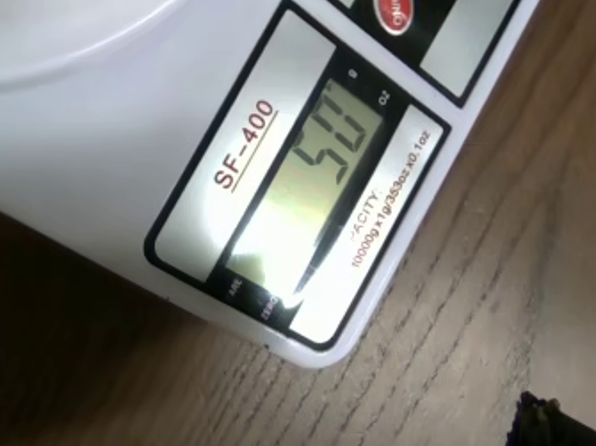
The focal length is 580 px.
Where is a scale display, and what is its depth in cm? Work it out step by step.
Position in the image: (278, 223)
Edges: (232, 305), (367, 63)
Size in pixels = √((367 - 232)² + (305 - 63)²) = 277 px
True size ≈ 6.8 cm
Depth = focal length · true size / size in pixels = 580 · 6.8 / 277 = 14.2 cm
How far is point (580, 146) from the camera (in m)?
0.18
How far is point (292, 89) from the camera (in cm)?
13.6
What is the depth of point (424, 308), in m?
0.17
